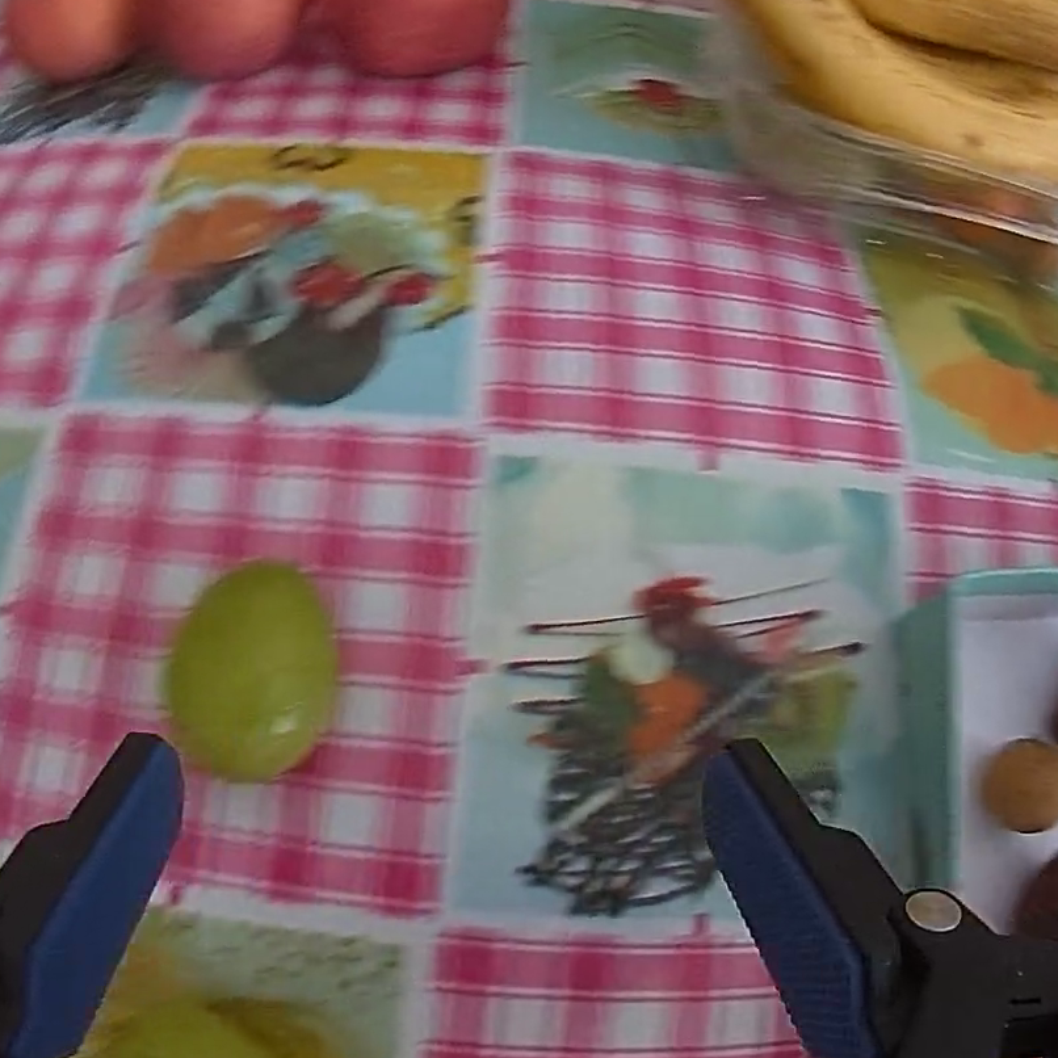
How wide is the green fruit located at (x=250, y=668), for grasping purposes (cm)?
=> 3.7 centimeters
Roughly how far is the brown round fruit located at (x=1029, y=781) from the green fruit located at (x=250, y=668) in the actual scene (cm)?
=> 18.6 centimeters
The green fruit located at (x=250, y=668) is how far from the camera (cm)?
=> 15.9 centimeters
